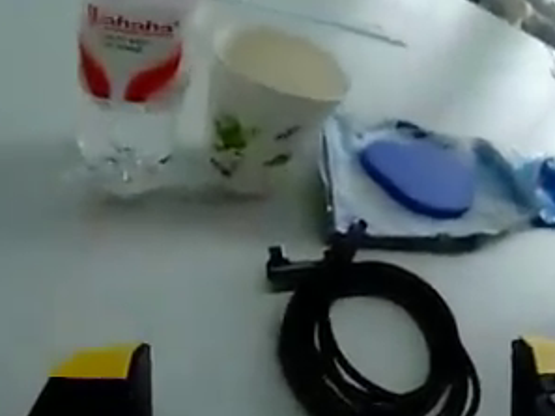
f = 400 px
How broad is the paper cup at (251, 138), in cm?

6.0 cm

